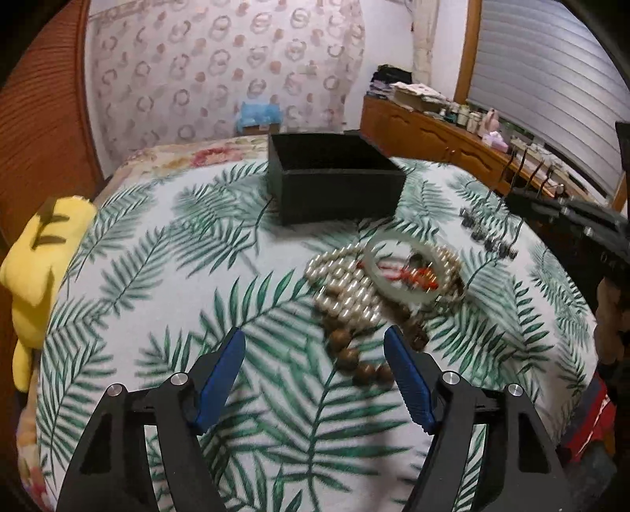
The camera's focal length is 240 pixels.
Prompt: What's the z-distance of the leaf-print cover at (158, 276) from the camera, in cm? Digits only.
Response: 17.7

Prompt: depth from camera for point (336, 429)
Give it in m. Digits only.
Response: 0.115

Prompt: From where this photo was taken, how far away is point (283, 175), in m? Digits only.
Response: 0.191

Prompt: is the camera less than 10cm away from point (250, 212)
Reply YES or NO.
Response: NO

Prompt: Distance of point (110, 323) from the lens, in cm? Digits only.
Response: 13.9

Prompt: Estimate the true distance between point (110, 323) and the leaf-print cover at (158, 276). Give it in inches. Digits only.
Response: 2.4

